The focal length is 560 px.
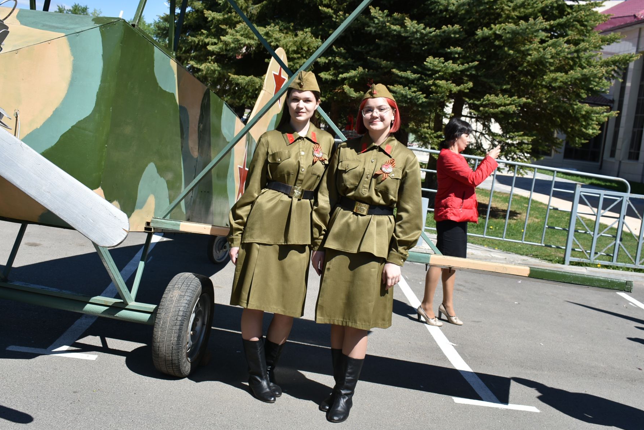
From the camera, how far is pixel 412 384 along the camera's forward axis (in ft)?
12.8

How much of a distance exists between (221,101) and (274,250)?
2.20m

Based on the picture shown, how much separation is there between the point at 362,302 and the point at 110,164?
5.46 feet

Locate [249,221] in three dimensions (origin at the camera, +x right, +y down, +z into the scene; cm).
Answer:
(-42, 4, 319)

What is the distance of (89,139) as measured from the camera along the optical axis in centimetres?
310

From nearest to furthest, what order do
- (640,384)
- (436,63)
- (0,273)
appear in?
(0,273), (640,384), (436,63)

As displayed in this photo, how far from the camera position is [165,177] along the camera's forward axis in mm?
3922

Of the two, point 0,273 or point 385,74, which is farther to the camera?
point 385,74

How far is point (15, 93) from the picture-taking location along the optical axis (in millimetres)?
2989

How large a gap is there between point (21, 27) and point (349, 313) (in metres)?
2.46

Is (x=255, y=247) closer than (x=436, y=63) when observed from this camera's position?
Yes

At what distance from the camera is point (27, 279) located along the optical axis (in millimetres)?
5221

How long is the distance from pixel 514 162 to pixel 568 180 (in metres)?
15.9

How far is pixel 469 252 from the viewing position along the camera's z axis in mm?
8853

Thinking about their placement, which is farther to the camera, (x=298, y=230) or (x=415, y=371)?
(x=415, y=371)

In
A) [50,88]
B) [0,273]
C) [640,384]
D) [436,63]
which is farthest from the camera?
[436,63]

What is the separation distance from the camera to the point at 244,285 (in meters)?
3.18

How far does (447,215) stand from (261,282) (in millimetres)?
2358

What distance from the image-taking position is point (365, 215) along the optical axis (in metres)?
3.09

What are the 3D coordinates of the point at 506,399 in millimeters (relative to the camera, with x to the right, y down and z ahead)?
(1249, 1249, 3818)

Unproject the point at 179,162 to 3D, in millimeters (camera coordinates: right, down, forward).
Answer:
(-1056, -388, 4115)

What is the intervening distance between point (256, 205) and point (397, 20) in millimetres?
9030

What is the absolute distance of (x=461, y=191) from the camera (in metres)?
4.98
